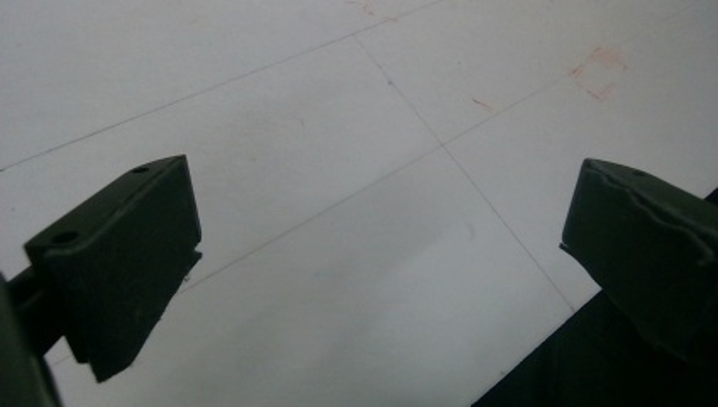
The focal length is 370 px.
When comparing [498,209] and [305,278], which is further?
[498,209]

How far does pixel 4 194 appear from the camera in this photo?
0.162 meters

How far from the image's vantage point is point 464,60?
235 mm

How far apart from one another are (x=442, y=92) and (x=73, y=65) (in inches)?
8.03

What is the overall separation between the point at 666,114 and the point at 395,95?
0.607ft

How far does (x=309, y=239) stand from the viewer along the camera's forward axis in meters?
0.175

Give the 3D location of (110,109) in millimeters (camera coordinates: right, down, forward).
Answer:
(-127, -48, 186)

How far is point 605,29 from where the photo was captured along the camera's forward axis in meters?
0.267

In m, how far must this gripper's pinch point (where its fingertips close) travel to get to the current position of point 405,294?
0.081

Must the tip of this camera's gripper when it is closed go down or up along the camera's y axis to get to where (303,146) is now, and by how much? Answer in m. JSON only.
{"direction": "up", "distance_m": 0.025}

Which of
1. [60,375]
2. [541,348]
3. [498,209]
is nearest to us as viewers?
[60,375]

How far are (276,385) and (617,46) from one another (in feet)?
1.014

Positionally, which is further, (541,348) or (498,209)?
(498,209)

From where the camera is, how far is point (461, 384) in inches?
6.29

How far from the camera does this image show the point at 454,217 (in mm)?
191

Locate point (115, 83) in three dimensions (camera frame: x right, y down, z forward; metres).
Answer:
(-0.128, -0.063, 0.192)

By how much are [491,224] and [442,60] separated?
4.35 inches

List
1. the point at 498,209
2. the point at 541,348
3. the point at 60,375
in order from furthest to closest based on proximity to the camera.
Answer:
1. the point at 498,209
2. the point at 541,348
3. the point at 60,375

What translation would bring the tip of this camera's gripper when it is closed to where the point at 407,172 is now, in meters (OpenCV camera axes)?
(0.021, -0.012, 0.090)

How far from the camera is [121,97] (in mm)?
190

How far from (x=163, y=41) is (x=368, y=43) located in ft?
0.391

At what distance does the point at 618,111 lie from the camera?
237mm

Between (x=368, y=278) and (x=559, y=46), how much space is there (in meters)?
0.213

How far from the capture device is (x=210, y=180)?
0.588ft

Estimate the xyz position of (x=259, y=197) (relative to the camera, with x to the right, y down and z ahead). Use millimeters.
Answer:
(-48, -3, 180)

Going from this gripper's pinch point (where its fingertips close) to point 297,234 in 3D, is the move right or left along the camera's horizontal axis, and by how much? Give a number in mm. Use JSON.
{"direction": "left", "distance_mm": 34}
